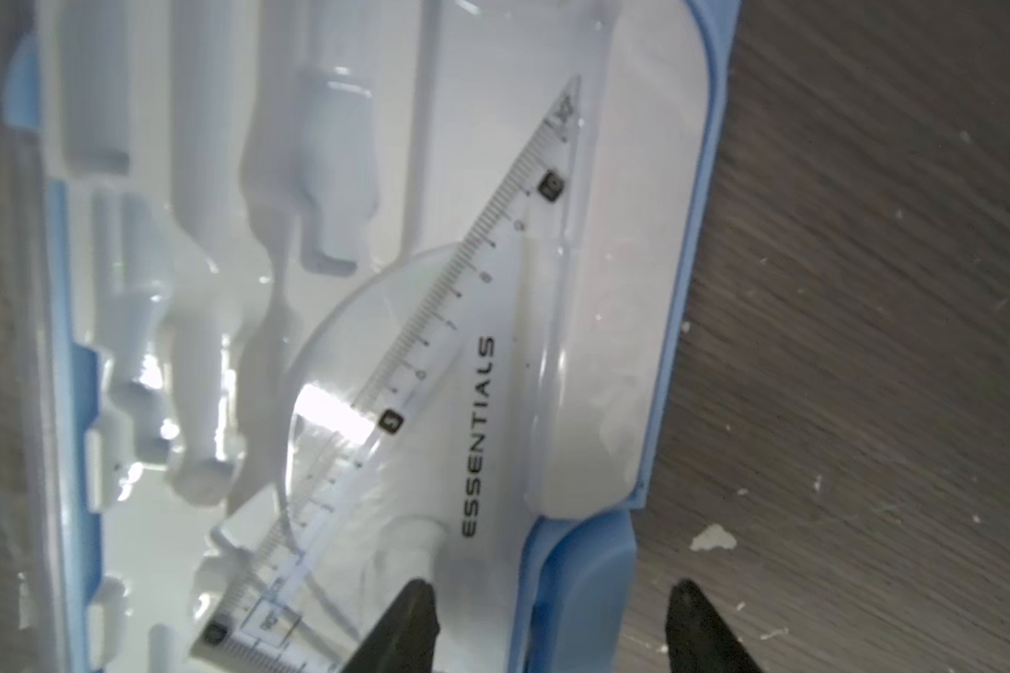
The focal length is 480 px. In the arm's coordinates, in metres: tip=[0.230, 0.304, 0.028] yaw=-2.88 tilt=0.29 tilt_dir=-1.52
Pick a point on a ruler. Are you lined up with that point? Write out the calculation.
Ruler: pixel (279, 639)
Where the gripper would land: (567, 603)
Gap right in the image ≈ -0.055 m
Gap up in the image ≈ -0.004 m
Image right, in the arm's axes = (cos(yaw), sin(yaw)) = (cos(-2.88), sin(-2.88)) = (-0.966, -0.259)
Image up, in the arm's axes = (-sin(yaw), cos(yaw)) = (0.259, -0.966)
Move = gap right · image right + gap up · image up = -0.055 · (-0.966, -0.259) + (-0.004) · (0.259, -0.966) = (0.052, 0.018) m
New position = tip + move = (0.230, 0.304) + (0.052, 0.018) = (0.282, 0.322) m
Length of the move = √(0.052² + 0.018²) = 0.055 m
Lined up (within 0.02 m)? 0.055 ≥ 0.02, so no
